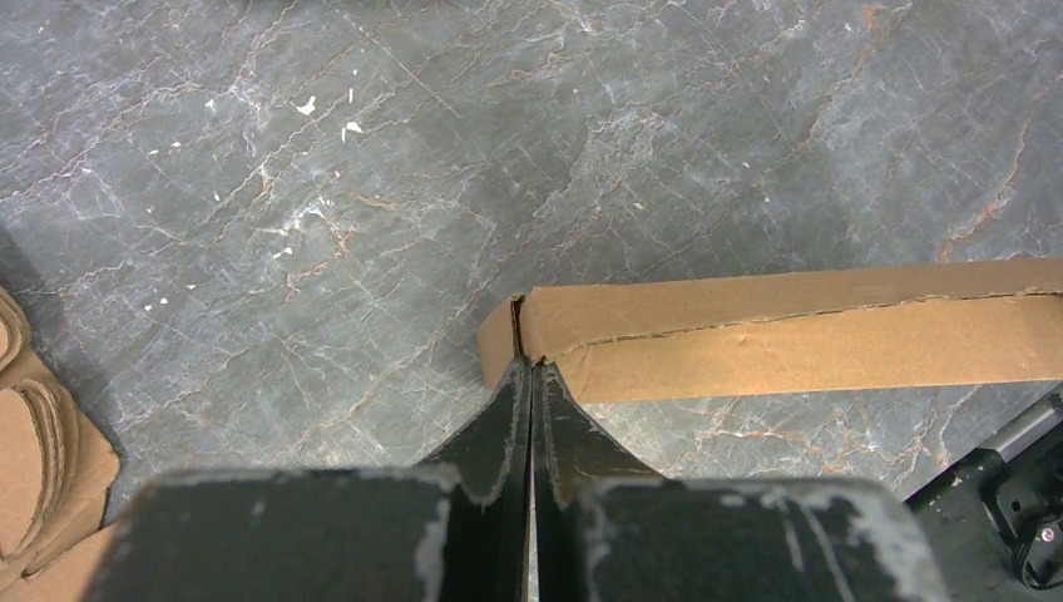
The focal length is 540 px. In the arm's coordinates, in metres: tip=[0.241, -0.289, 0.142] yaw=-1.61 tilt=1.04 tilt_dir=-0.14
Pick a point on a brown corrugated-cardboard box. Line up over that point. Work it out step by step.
Brown corrugated-cardboard box: at (954, 322)
Where the gripper would land: (491, 376)
Gap right in the image ≈ 0.135 m
Gap up in the image ≈ 0.014 m
Image right, in the arm's axes = (cos(yaw), sin(yaw)) = (cos(-1.61), sin(-1.61)) = (-0.039, -0.999)
Image up, in the arm's axes = (-sin(yaw), cos(yaw)) = (0.999, -0.039)
Move = gap right · image right + gap up · image up = 0.135 · (-0.039, -0.999) + 0.014 · (0.999, -0.039) = (0.009, -0.135) m
Goal = tip + move = (0.241, -0.289) + (0.009, -0.135) = (0.250, -0.424) m
Distance to move = √(0.009² + (-0.135)²) = 0.135 m
Lined up already (within 0.02 m)? 0.135 ≥ 0.02, so no
